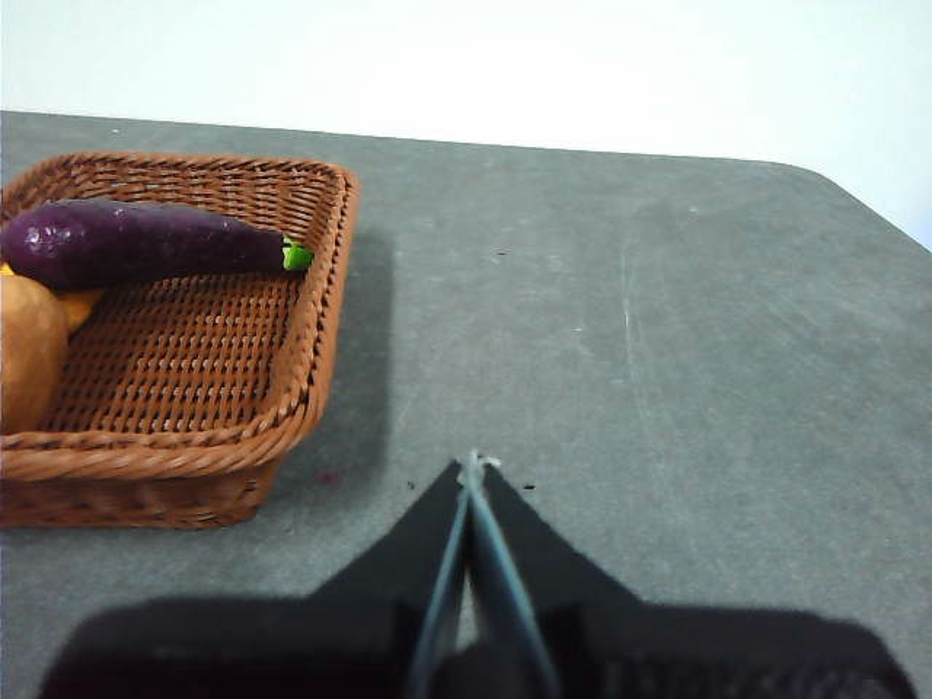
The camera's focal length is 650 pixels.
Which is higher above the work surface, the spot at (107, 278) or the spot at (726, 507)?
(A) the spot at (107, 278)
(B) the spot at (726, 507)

(A)

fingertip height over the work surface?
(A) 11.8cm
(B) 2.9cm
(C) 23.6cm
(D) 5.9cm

(A)

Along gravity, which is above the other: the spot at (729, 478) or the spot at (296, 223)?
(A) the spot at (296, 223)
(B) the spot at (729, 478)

(A)

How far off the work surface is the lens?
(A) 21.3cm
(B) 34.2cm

(A)

